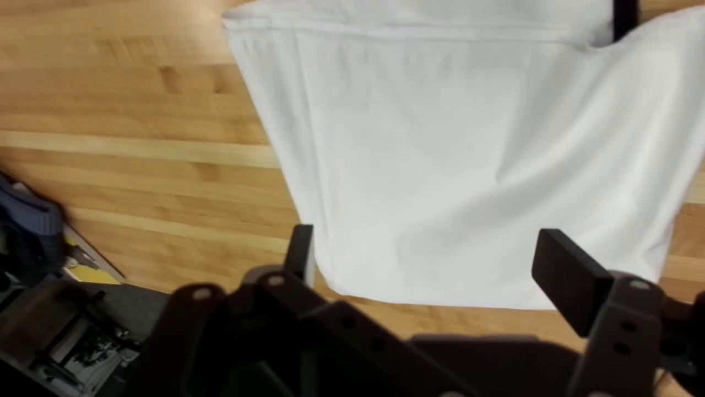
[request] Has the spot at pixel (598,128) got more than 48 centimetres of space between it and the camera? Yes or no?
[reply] No
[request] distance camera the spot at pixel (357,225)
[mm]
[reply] 387
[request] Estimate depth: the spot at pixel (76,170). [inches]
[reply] 19.6
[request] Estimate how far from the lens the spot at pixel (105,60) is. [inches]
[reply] 14.0
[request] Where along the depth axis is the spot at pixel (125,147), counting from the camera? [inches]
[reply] 17.0
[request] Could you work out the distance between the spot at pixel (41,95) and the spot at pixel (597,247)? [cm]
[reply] 54.1
